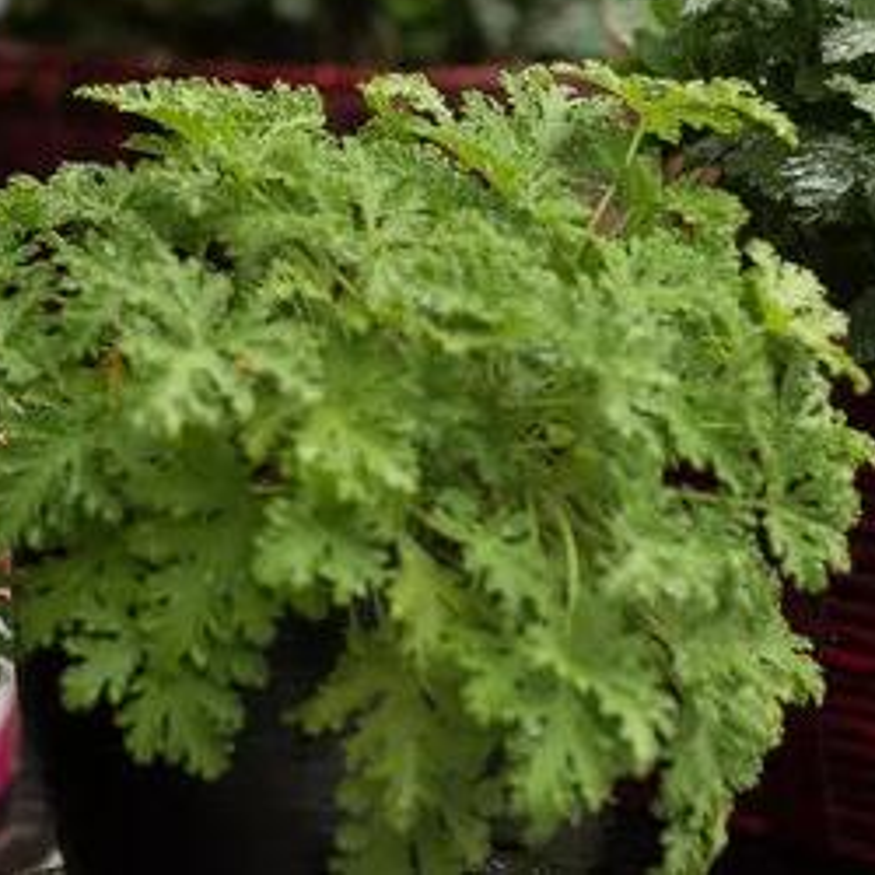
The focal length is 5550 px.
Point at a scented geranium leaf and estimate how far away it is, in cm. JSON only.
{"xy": [687, 106], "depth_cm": 177.7}
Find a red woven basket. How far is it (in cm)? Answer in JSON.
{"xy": [33, 110], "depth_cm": 265.7}
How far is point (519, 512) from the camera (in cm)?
163.8
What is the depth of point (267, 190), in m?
1.719
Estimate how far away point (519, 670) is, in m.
1.610
